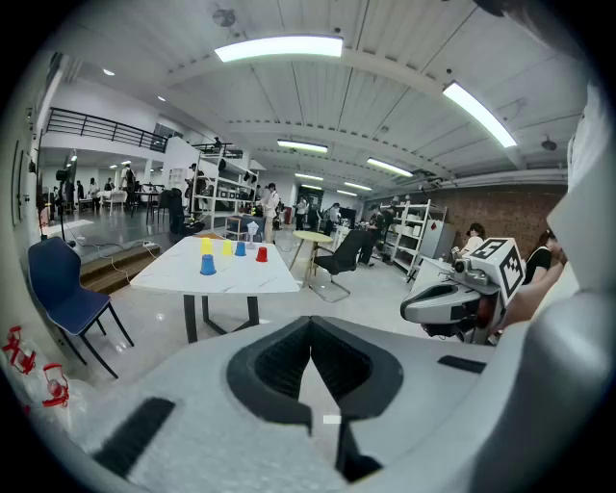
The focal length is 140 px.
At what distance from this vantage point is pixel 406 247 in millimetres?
3727

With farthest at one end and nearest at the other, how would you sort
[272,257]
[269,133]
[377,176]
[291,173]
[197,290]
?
[291,173] → [377,176] → [269,133] → [272,257] → [197,290]

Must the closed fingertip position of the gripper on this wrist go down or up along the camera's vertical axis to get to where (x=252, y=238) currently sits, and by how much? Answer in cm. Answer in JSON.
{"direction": "up", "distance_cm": 10.5}

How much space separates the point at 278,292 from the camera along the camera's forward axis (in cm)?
55.9

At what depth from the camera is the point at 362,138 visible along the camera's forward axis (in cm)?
270.9

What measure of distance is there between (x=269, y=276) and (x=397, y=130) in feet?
10.571

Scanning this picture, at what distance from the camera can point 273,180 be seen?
5779 mm

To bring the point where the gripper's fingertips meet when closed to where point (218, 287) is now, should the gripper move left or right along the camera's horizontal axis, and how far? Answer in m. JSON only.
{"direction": "left", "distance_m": 0.346}

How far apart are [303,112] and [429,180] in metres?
3.637

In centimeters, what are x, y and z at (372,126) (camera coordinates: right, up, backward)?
(120.1, 224.5, -215.9)

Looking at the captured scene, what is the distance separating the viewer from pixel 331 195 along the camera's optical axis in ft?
19.543

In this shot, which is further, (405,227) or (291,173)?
(291,173)

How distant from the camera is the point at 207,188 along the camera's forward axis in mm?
2561

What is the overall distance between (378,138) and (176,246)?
146.02 inches

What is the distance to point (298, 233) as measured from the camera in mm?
2052

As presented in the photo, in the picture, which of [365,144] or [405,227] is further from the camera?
[405,227]

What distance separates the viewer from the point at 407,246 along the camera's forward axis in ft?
12.948

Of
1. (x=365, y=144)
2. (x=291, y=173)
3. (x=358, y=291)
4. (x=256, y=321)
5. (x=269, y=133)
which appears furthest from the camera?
(x=291, y=173)

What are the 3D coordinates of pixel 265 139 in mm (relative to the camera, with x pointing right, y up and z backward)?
(-1217, 3019, -3497)

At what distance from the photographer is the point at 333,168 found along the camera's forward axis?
5317mm

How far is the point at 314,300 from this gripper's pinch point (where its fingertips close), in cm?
182.5

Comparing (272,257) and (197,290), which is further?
(272,257)

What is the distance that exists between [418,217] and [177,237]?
227.74 inches

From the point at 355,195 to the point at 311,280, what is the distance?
4.825 m

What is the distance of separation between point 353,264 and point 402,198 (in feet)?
14.467

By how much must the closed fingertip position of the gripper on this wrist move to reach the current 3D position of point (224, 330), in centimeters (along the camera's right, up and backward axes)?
(-69.9, -65.4, -90.0)

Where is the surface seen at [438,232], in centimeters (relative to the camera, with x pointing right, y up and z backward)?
(287.6, 28.9, -258.0)
